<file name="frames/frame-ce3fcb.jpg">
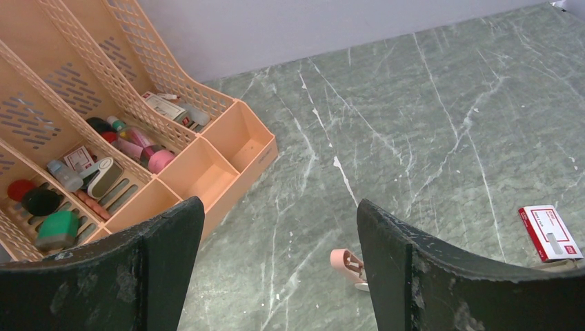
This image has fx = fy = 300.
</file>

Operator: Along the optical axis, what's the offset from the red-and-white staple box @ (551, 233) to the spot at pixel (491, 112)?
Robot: Approximately 5.5 inches
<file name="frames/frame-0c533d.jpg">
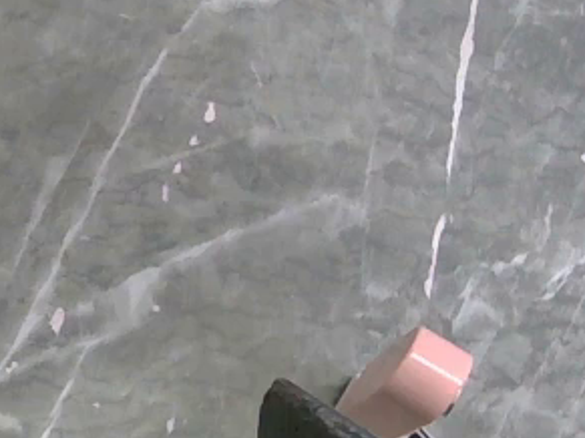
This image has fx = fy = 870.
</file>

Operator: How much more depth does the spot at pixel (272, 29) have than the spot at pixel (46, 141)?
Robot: Approximately 2.1 inches
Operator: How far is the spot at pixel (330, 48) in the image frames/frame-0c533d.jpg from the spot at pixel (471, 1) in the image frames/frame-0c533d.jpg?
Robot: Approximately 2.8 inches
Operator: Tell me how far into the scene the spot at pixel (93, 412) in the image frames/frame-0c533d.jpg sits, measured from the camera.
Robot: Approximately 9.6 inches
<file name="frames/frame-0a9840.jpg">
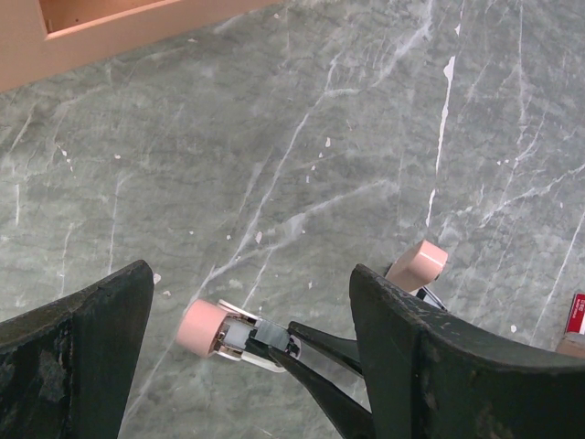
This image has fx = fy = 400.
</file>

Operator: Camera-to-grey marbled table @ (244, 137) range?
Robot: Approximately 9.7 inches
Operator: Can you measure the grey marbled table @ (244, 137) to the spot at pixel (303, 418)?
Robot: Approximately 7.4 inches
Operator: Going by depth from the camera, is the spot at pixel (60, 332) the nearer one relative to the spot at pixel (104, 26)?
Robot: Yep
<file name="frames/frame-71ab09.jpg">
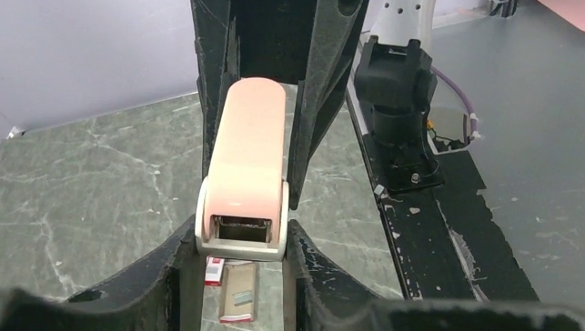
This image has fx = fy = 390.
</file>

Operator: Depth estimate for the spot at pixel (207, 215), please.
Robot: Approximately 4.5 inches
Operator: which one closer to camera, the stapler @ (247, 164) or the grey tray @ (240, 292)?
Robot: The stapler
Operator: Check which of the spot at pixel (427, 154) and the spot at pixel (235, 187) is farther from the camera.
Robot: The spot at pixel (427, 154)
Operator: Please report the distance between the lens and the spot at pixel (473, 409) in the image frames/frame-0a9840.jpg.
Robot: Approximately 2.5 inches
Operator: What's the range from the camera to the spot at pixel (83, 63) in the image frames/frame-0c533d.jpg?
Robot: Approximately 10.0 inches
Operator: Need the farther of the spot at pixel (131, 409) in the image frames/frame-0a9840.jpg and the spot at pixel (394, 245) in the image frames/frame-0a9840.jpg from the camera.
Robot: The spot at pixel (394, 245) in the image frames/frame-0a9840.jpg
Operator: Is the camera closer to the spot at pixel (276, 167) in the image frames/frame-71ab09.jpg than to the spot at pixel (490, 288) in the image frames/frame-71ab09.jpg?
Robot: Yep
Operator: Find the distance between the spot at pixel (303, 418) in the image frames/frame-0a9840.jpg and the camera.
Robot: Approximately 10.3 inches
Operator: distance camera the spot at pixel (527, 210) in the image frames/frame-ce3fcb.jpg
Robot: Approximately 14.9 inches
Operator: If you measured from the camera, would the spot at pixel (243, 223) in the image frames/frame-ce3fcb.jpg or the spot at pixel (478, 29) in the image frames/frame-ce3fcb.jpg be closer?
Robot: The spot at pixel (243, 223) in the image frames/frame-ce3fcb.jpg
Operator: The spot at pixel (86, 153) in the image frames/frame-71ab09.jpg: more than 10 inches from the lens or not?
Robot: Yep
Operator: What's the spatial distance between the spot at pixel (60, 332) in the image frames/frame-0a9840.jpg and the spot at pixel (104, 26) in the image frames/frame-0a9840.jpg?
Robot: Approximately 6.2 inches
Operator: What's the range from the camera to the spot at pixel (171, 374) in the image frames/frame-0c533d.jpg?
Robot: Approximately 10.3 inches
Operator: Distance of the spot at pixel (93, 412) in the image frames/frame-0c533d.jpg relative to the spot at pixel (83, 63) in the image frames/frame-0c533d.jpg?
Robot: Approximately 4.0 inches
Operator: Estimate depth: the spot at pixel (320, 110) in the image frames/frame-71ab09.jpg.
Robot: Approximately 6.3 inches
